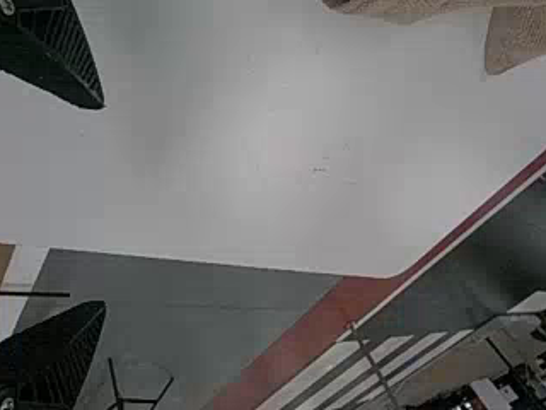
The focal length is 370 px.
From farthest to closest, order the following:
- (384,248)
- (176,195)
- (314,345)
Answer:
(314,345)
(384,248)
(176,195)

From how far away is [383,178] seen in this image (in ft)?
1.289

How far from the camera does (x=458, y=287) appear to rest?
383.7cm

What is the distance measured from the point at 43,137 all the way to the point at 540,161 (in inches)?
117.31

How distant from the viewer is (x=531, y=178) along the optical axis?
8.653 feet

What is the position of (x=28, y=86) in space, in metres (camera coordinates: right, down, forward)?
(-0.133, -0.065, 0.193)

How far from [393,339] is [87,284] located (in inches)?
146.80

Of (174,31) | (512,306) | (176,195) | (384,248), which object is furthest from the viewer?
(512,306)

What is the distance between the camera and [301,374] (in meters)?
3.797

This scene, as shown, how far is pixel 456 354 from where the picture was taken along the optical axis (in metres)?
6.279

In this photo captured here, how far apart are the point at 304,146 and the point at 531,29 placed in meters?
0.186

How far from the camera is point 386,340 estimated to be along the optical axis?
13.635ft

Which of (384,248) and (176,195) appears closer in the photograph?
(176,195)

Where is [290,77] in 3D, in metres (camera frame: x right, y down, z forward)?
(0.012, -0.089, 0.259)

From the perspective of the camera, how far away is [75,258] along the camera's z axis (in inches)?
49.12

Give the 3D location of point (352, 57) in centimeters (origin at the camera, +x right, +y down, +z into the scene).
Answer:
(5.6, -10.6, 26.8)

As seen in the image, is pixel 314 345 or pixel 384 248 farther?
pixel 314 345

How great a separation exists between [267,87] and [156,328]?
192.5 centimetres

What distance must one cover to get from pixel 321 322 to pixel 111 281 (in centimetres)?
196.1

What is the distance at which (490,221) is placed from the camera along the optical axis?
2.912m

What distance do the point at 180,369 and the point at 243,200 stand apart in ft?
7.858

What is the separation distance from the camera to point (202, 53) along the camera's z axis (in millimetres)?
221

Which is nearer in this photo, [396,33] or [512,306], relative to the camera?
[396,33]
